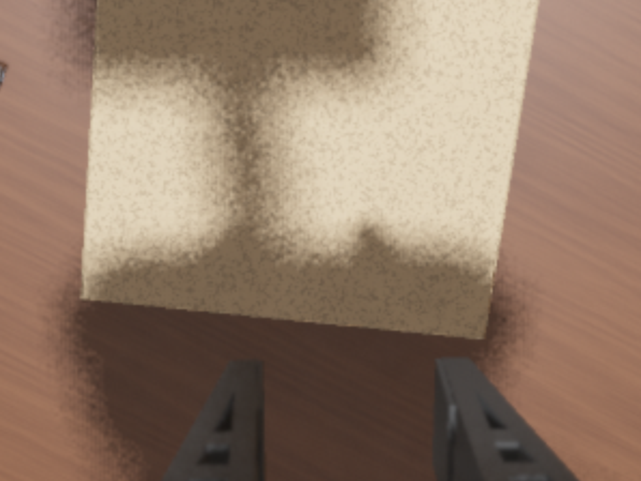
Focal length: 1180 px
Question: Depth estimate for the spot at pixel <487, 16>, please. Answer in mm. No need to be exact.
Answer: About 301mm.

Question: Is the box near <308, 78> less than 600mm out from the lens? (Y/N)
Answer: Y.

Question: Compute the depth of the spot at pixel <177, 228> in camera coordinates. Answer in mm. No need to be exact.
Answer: About 318mm.

